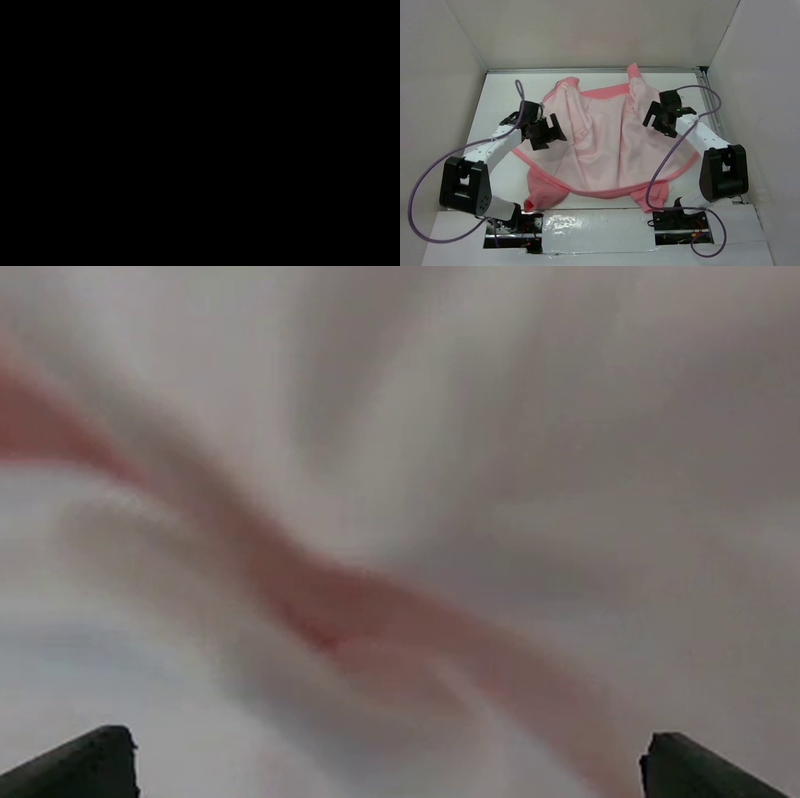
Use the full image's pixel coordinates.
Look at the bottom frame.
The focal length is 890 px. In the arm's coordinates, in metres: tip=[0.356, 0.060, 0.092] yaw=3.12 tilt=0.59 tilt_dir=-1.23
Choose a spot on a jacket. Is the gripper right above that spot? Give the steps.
Jacket: at (424, 438)
Spot straight below the gripper: (470, 619)
Error right in the picture ≈ -0.011 m
Error up in the picture ≈ 0.043 m
Picture right, in the arm's axes = (cos(yaw), sin(yaw)) = (cos(3.12), sin(3.12)) = (-1.000, 0.022)
Picture up, in the arm's axes = (-sin(yaw), cos(yaw)) = (-0.022, -1.000)
Move = error right · picture right + error up · picture up = -0.011 · (-1.000, 0.022) + 0.043 · (-0.022, -1.000) = (0.010, -0.043) m
Target = tip + move = (0.356, 0.060) + (0.010, -0.043) = (0.366, 0.017) m
Distance to move = √(0.010² + (-0.043)²) = 0.044 m
Lined up (within 0.02 m)? 0.044 ≥ 0.02, so no
